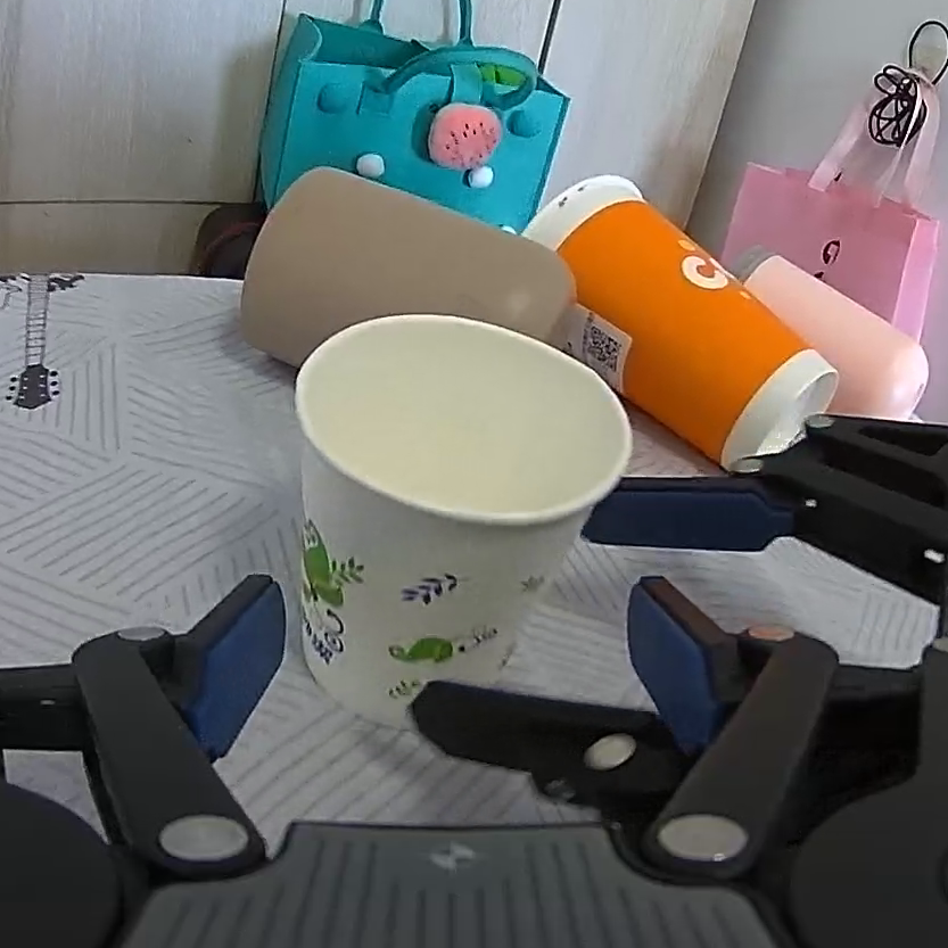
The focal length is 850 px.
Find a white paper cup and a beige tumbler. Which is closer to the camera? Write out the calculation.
White paper cup: at (438, 512), depth ≈ 14.2 cm
Beige tumbler: at (404, 285), depth ≈ 27.0 cm
Compare the depths: 14.2 < 27.0
Closer: white paper cup
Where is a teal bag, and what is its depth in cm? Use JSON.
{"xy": [415, 114], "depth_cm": 78.0}
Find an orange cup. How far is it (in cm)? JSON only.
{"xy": [689, 330], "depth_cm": 31.6}
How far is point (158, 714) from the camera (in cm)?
8.1
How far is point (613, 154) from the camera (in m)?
1.165
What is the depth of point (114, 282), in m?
0.333
